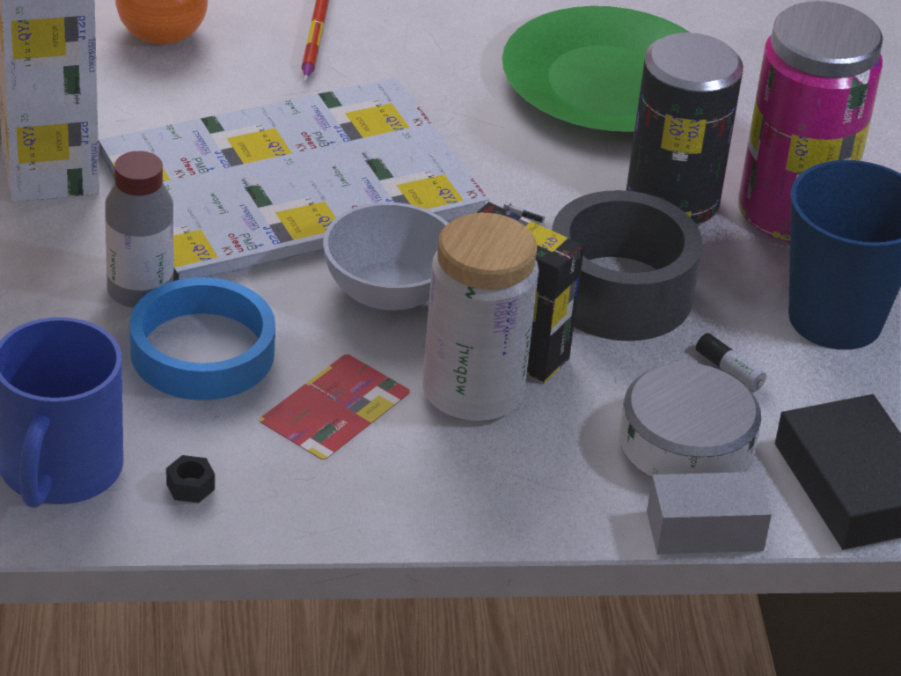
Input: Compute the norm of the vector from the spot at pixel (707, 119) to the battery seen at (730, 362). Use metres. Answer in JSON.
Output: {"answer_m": 0.17}
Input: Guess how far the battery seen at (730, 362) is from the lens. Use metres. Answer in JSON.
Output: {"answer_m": 1.65}
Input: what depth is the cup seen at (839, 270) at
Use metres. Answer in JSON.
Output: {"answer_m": 1.63}
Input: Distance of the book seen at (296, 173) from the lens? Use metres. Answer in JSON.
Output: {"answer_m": 1.77}
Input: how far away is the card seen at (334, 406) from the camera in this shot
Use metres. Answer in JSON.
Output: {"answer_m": 1.61}
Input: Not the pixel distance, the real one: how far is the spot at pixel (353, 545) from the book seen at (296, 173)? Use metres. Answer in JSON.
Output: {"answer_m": 0.35}
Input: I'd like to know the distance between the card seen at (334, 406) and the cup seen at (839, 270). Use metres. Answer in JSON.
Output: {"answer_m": 0.33}
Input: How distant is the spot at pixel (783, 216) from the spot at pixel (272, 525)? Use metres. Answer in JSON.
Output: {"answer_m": 0.44}
